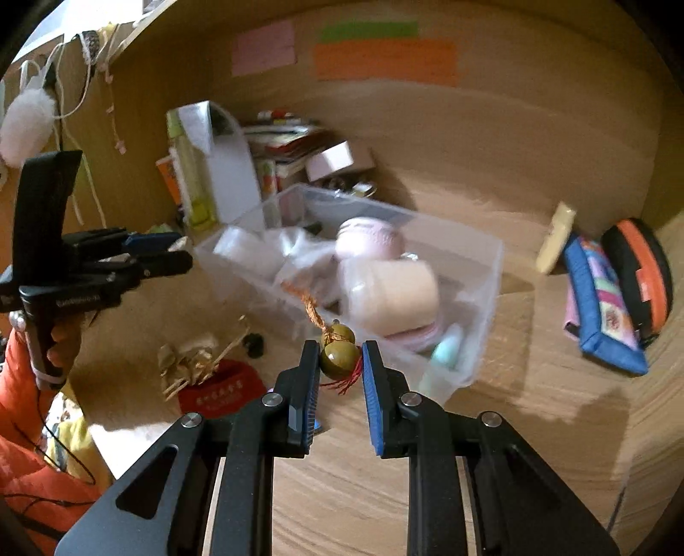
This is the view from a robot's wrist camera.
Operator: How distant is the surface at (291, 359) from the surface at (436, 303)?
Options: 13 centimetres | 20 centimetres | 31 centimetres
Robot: 13 centimetres
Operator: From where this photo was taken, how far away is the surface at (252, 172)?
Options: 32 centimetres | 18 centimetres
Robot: 32 centimetres
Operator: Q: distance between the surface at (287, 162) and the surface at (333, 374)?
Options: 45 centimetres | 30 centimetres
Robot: 30 centimetres
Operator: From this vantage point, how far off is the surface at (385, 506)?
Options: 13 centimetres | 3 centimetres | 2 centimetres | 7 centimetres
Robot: 13 centimetres
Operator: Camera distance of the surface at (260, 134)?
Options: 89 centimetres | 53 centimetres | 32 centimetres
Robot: 32 centimetres
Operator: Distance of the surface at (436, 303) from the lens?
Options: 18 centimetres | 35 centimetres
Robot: 18 centimetres
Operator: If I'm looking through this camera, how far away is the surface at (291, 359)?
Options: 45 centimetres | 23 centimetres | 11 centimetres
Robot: 23 centimetres
